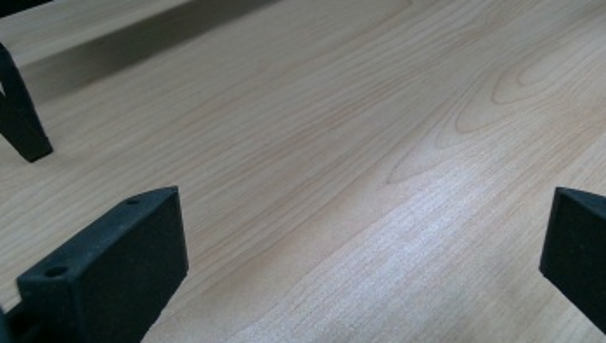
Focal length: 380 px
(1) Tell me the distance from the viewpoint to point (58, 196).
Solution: 16.1 centimetres
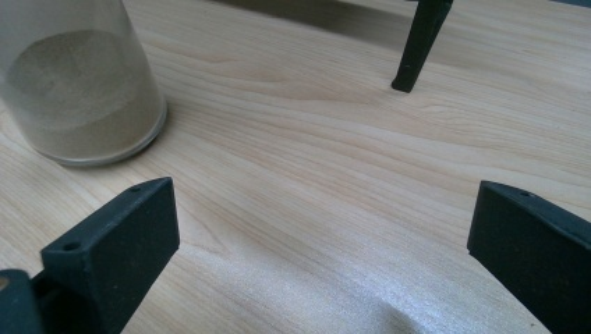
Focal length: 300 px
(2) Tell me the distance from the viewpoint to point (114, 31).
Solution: 10.6 centimetres
